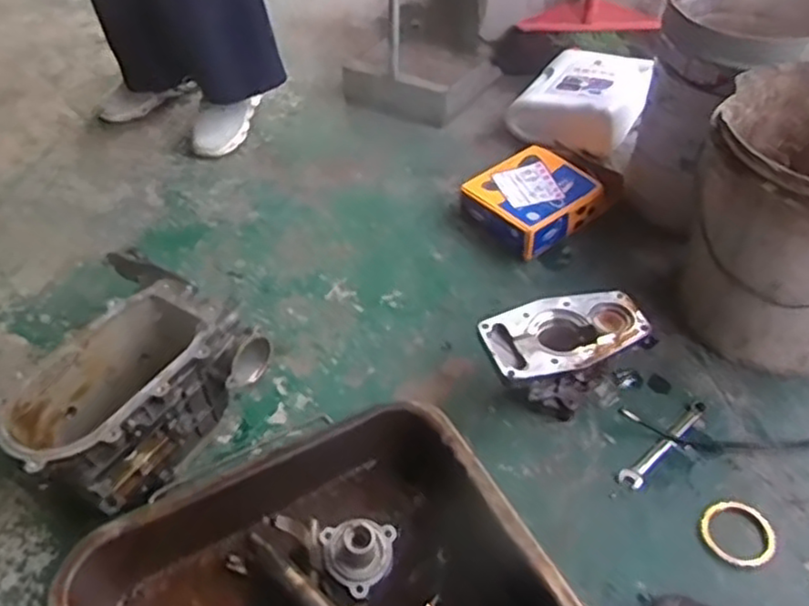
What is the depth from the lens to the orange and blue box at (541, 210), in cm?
119.8
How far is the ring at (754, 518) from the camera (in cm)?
80.2
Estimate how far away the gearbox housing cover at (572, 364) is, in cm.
92.3
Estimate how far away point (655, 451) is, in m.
0.89
